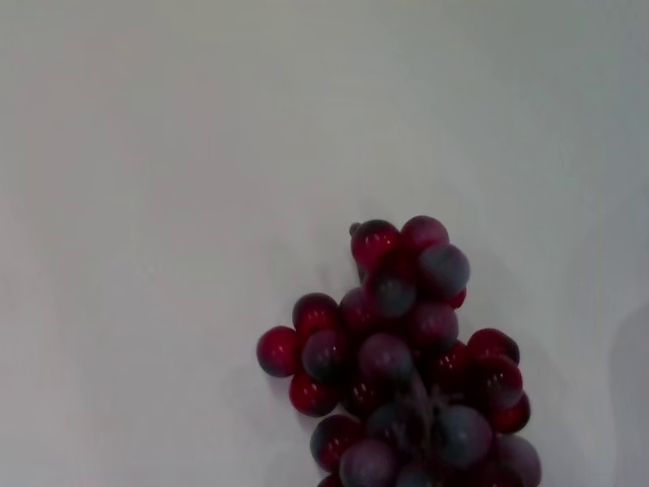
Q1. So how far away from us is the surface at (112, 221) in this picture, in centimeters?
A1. about 25.2 centimeters

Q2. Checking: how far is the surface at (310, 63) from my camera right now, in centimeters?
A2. about 27.9 centimeters

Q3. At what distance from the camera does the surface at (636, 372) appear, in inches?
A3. about 9.2 inches

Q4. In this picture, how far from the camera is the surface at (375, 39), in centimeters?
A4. about 28.3 centimeters

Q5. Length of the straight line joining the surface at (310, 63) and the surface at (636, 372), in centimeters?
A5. about 18.4 centimeters

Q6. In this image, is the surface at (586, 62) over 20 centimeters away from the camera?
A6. yes

